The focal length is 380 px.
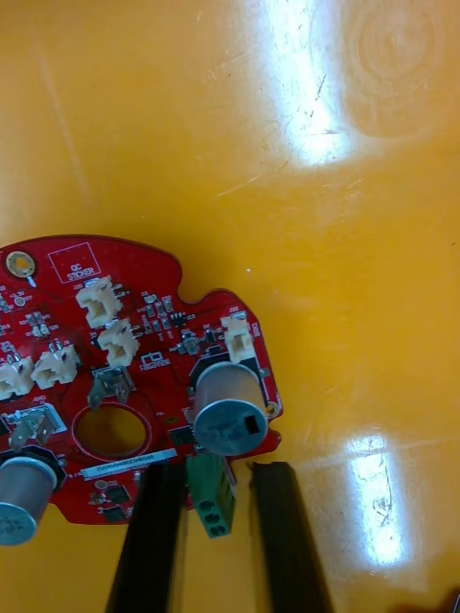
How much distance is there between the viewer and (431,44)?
0.271ft

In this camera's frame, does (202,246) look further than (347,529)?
No

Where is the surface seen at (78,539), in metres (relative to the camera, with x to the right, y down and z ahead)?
(-0.046, 0.078, 0.120)

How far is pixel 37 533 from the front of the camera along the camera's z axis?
0.391ft

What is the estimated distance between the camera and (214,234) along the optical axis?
3.67 inches

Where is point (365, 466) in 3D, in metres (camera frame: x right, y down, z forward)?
(0.043, 0.051, 0.112)

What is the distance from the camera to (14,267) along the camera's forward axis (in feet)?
0.265

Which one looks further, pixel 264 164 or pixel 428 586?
pixel 428 586

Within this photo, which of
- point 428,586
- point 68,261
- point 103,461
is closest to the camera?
point 68,261

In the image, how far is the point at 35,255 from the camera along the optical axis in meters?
0.080

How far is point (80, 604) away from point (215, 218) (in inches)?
5.46

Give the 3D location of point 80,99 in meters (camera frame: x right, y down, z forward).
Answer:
(-0.032, -0.046, 0.086)

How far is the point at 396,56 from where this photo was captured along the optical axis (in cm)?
8.3

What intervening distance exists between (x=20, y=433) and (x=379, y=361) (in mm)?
96

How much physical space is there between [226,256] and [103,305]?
0.032 m

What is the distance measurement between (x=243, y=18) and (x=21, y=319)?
0.084 m

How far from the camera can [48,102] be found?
86mm

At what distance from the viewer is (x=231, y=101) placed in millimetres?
86

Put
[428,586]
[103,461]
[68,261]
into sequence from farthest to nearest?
1. [428,586]
2. [103,461]
3. [68,261]

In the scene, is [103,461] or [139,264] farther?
[103,461]

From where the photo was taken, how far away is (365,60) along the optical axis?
3.29 inches

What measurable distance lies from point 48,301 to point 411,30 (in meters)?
0.101

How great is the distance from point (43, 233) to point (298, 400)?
81mm
